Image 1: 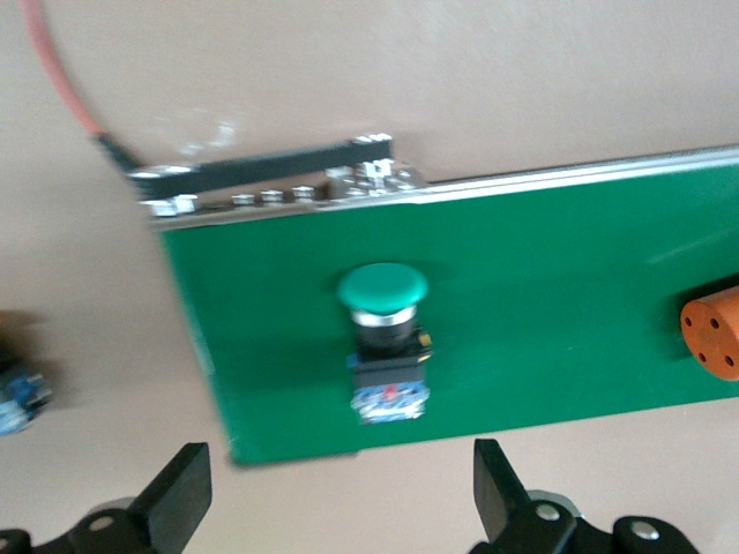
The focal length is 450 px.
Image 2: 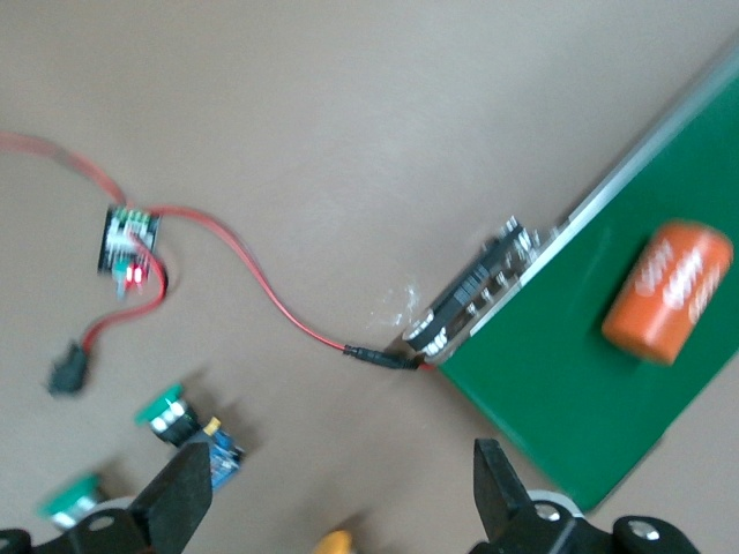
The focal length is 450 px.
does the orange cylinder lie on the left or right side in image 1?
right
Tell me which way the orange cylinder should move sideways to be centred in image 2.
left
